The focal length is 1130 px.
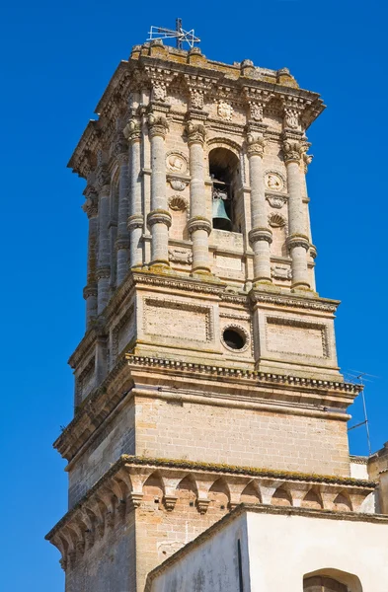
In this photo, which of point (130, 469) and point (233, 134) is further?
point (233, 134)

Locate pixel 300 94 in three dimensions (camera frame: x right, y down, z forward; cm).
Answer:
(310, -587, 3291)

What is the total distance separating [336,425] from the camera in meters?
28.4

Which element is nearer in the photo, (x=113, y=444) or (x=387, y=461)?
(x=113, y=444)

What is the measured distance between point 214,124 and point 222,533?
47.8ft

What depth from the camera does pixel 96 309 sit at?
32.3m

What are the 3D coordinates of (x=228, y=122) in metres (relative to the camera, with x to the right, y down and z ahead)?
(0.98, -4.91, 32.06)

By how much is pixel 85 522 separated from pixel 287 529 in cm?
954

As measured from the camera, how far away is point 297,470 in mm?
27344

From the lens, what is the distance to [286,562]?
19.4 m

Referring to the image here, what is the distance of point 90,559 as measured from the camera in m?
28.0

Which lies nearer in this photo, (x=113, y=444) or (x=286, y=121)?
(x=113, y=444)

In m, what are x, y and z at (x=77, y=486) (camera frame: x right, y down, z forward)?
(-3.11, 5.11, 30.28)

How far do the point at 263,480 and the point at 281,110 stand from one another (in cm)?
1166

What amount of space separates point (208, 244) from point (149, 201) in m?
1.93

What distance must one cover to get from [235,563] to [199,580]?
187cm

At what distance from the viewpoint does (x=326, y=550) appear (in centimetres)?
1986

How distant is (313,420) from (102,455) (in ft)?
17.6

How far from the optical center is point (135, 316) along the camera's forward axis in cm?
2773

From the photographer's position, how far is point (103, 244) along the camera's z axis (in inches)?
1281

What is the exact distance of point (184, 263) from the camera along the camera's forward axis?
29.5 meters
